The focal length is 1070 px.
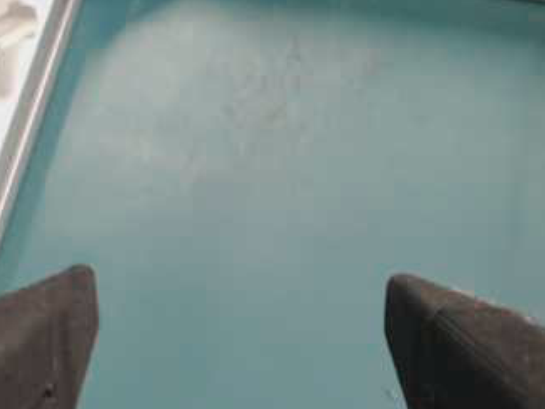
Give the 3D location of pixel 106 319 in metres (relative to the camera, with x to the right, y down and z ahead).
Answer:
(-0.048, 0.033, 0.304)

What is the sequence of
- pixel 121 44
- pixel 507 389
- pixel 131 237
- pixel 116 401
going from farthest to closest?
pixel 121 44 > pixel 131 237 > pixel 116 401 > pixel 507 389

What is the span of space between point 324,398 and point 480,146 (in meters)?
0.105

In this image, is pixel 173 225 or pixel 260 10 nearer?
pixel 173 225

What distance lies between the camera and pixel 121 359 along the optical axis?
298mm

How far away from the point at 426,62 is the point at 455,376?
0.815 feet

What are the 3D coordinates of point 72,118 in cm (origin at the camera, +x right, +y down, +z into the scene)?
(-6.4, -2.8, 34.2)

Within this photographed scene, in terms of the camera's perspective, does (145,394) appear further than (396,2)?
No

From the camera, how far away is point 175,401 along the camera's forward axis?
0.292 metres

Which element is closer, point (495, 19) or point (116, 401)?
point (116, 401)

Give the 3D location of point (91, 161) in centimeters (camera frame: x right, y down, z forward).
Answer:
(-5.7, -1.3, 33.3)

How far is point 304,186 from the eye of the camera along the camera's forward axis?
0.336m

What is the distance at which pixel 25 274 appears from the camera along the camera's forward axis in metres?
0.309

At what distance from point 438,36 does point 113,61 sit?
112 millimetres

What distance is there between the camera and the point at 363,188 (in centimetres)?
33.7

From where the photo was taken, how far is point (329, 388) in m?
0.299

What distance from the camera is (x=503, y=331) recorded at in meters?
0.130

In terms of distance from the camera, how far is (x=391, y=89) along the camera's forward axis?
1.182 ft

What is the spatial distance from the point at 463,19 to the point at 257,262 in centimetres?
12.5

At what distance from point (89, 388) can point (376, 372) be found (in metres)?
0.081

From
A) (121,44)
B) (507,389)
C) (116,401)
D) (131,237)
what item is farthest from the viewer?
(121,44)

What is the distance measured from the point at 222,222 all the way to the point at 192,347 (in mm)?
44

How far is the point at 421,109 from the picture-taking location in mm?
357
